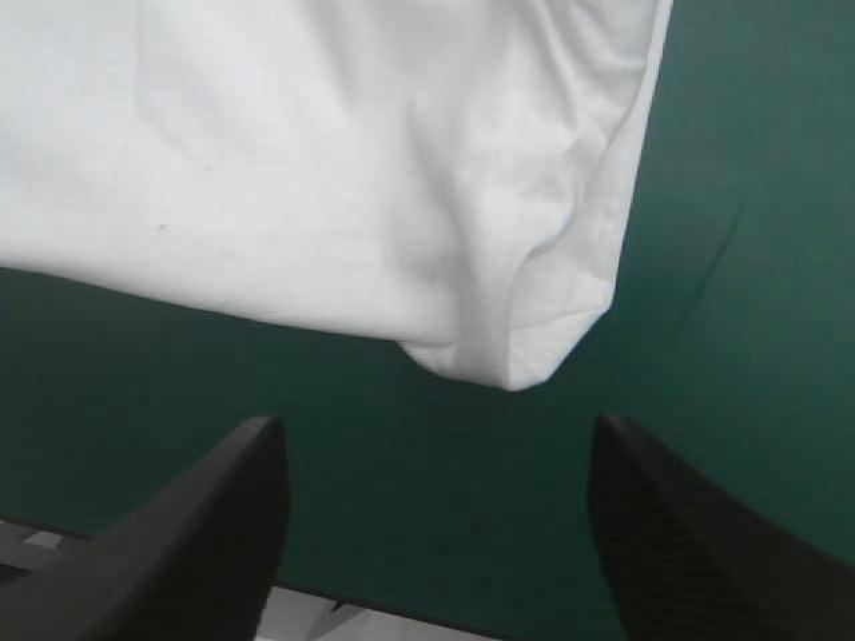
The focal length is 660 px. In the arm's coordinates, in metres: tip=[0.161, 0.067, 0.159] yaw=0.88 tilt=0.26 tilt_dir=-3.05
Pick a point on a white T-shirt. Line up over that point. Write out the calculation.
White T-shirt: at (398, 170)
Spot straight below the gripper: (467, 377)
Offset right in the image ≈ -0.025 m
Offset up in the image ≈ 0.053 m
Image right, in the arm's axes = (cos(yaw), sin(yaw)) = (cos(0.88), sin(0.88)) = (0.637, 0.771)
Image up, in the arm's axes = (-sin(yaw), cos(yaw)) = (-0.771, 0.637)
Move = offset right × image right + offset up × image up = -0.025 × (0.637, 0.771) + 0.053 × (-0.771, 0.637) = (-0.057, 0.014) m
Goal = tip + move = (0.161, 0.067) + (-0.057, 0.014) = (0.104, 0.081) m
Distance to move = √((-0.057)² + 0.014²) = 0.059 m
Lined up before moving (within 0.02 m)? 0.059 ≥ 0.02, so no
